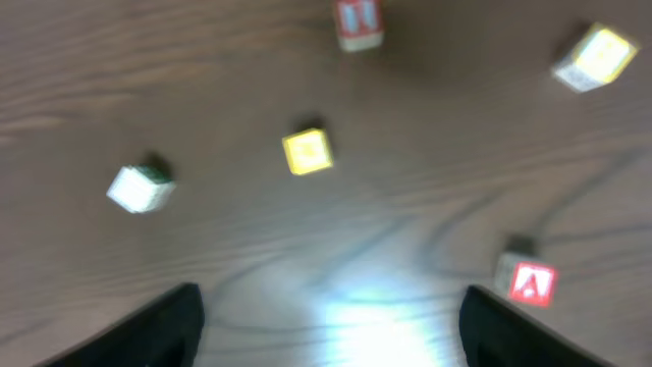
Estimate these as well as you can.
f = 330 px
### Where's the block at [592, 65] relative to the claw, left or right?
right

### What's the distance to the block at [592, 65] from the camera position (centimetres)? Digits only.
24.0

### How far do you have to raise or lower the gripper, in its own frame, to point straight at the block at [592, 65] (centimetres)? Digits only. Positive means down.
-4.5

